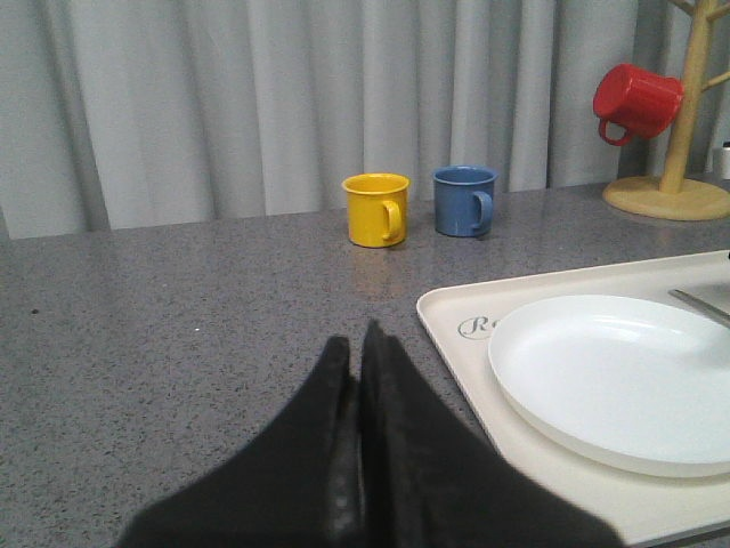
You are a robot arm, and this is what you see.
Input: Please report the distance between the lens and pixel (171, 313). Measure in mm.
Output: 519 mm.
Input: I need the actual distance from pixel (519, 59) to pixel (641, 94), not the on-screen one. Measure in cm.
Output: 17.6 cm.
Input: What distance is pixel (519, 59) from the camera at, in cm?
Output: 76.0 cm.
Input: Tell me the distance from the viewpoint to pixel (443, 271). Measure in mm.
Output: 579 mm.
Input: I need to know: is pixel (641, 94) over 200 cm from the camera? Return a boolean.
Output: False
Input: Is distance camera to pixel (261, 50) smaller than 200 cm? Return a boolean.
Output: True
